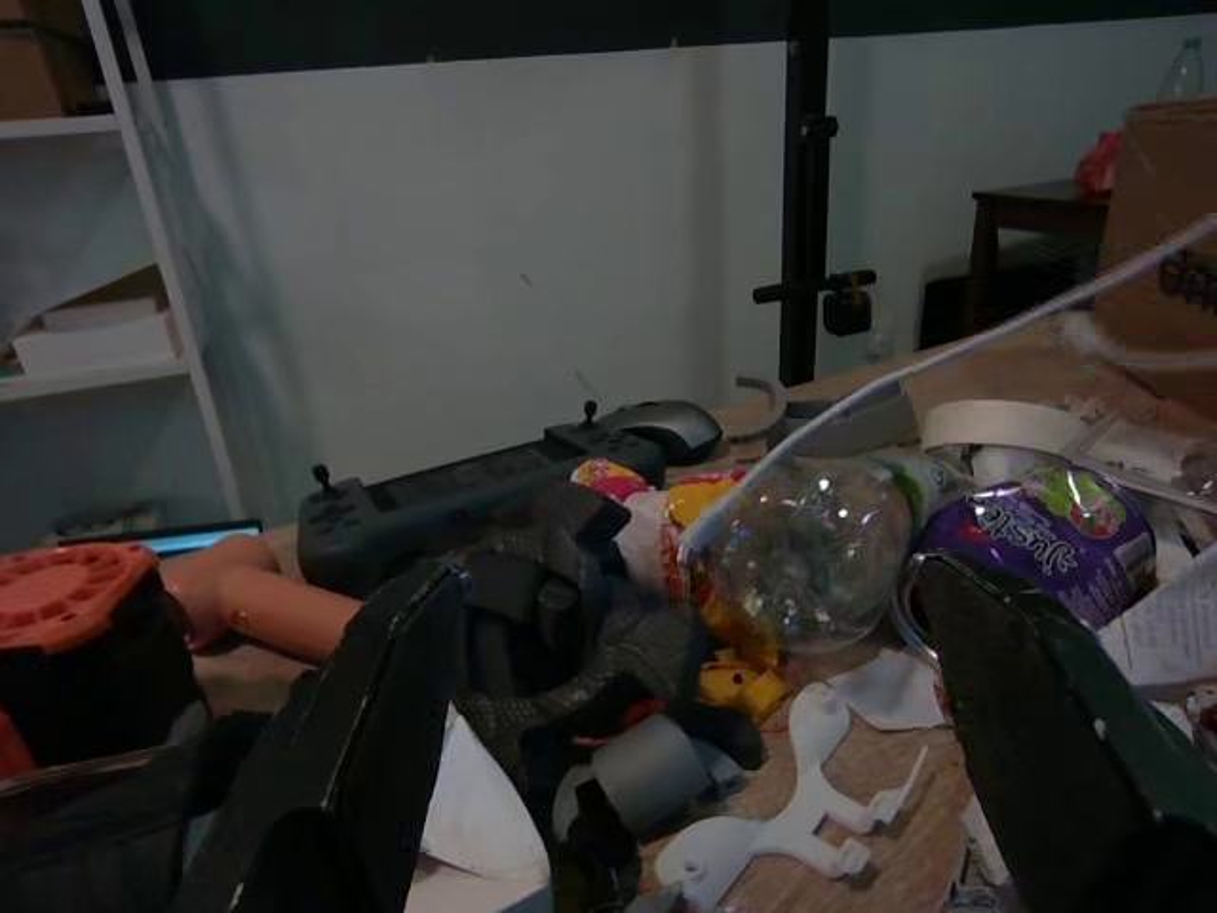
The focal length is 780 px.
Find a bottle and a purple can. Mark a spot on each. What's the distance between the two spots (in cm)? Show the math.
Bottle: at (809, 550), depth ≈ 26.7 cm
Purple can: at (1062, 531), depth ≈ 29.7 cm
Offset in the image plane ≈ 10.5 cm
Depth offset = 29.7 - 26.7 = 3.0 cm
Total distance = √(offset in the image plane² + depth offset²) = √(10.5² + 3.0²) = 10.9 cm
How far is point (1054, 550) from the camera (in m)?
0.29
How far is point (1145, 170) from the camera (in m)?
0.53
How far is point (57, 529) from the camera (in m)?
1.09
